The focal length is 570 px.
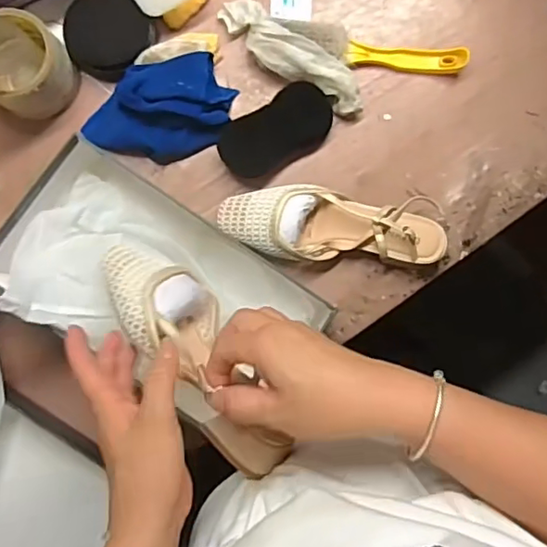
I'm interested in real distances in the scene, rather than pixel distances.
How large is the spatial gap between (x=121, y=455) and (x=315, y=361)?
14.0 centimetres

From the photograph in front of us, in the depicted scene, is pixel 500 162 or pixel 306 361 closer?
pixel 306 361

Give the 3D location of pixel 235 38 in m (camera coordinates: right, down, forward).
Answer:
(-0.041, -0.263, 0.612)

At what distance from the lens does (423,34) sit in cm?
61.7

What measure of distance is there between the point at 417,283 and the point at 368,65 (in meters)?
0.251

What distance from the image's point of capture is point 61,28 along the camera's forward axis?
1.965ft

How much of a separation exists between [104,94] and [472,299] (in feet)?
3.337

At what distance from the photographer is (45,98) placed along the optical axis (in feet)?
1.925

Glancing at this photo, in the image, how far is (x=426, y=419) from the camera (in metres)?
0.347

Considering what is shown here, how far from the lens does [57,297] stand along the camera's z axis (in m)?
0.530

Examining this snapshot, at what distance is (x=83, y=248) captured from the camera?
561mm

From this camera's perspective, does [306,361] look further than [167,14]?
No

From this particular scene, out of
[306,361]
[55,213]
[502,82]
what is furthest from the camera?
[502,82]

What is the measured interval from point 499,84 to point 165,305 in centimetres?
44.4

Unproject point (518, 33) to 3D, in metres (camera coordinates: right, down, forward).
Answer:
(0.285, -0.279, 0.616)

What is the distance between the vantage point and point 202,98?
1.900 ft

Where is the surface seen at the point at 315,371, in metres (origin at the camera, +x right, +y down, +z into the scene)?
(0.027, 0.057, 0.358)

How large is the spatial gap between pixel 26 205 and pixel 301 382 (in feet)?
1.130

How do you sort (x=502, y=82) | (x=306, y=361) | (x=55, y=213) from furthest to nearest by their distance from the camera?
(x=502, y=82)
(x=55, y=213)
(x=306, y=361)

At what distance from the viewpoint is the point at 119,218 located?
22.04 inches

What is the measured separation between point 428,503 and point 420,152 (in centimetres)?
38.6

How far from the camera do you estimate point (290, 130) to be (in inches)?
23.91
